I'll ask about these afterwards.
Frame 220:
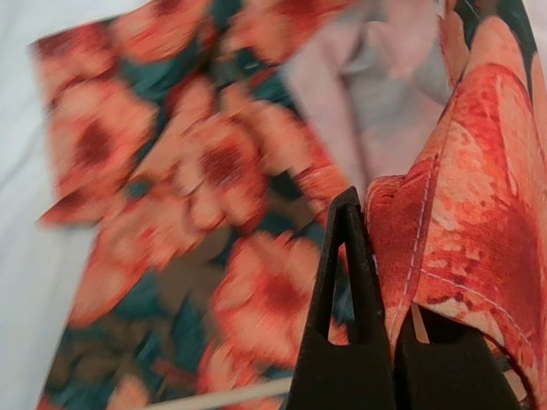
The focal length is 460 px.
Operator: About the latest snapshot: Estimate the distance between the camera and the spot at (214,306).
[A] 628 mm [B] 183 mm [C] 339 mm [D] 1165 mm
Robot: C
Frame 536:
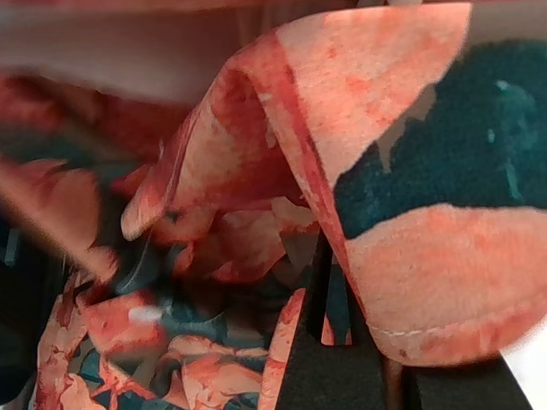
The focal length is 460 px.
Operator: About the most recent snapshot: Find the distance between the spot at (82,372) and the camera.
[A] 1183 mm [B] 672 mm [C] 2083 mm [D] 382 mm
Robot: D
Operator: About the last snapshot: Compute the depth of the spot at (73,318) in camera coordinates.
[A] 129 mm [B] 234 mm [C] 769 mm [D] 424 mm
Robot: D
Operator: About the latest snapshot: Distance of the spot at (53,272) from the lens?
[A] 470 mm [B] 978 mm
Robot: A
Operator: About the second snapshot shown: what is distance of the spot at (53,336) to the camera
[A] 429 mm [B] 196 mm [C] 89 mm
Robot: A
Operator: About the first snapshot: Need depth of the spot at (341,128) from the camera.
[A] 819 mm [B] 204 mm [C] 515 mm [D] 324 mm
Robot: D
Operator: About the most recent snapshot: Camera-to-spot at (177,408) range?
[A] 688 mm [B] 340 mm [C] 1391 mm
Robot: B
